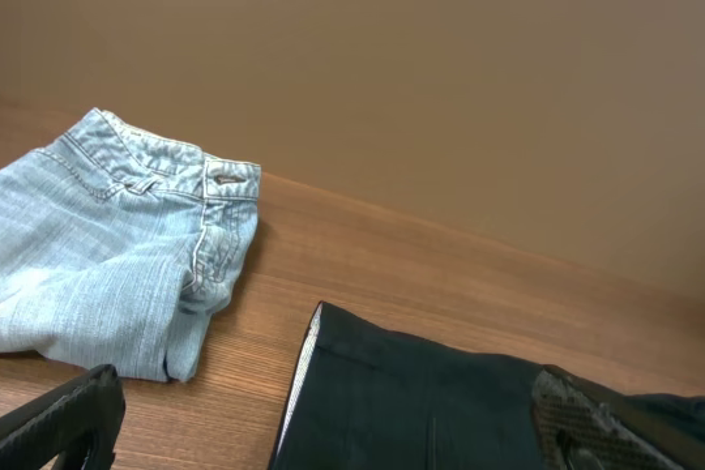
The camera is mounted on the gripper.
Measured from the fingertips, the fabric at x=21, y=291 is 25 cm away.
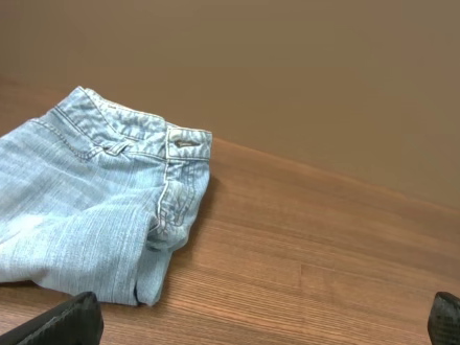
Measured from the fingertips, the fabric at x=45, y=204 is 30 cm away.
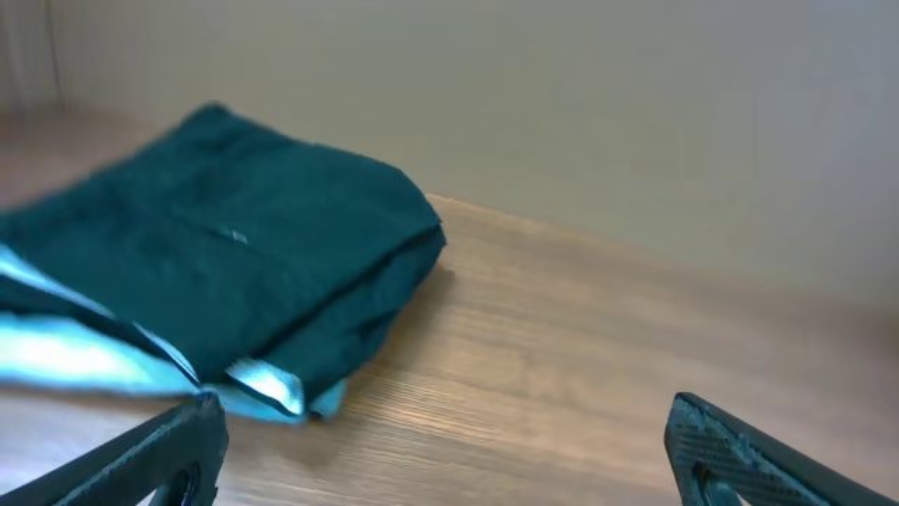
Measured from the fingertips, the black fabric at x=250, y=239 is 26 cm away.
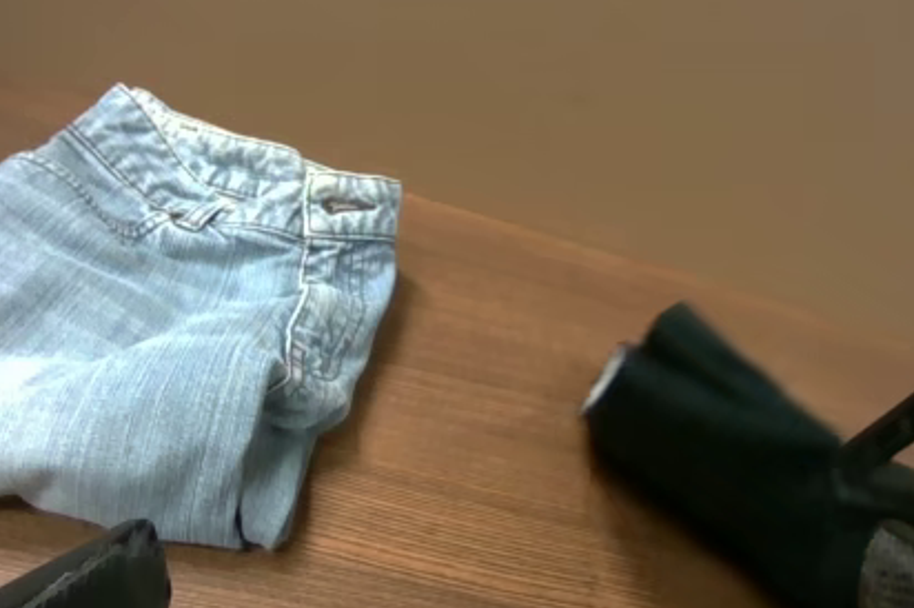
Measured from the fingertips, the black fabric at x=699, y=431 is 23 cm away.
